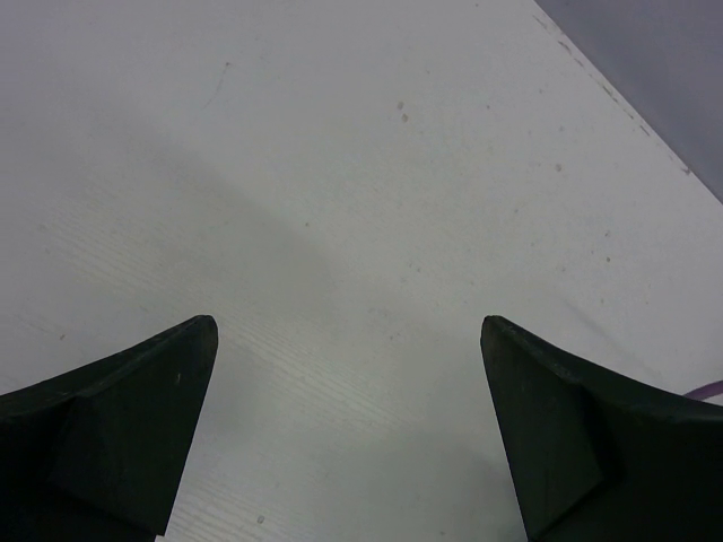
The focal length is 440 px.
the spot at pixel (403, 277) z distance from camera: 0.338 m.
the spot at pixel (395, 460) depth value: 0.311 m.
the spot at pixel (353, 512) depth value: 0.291 m.
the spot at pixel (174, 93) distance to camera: 0.285 m.
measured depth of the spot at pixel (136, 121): 0.271 m.
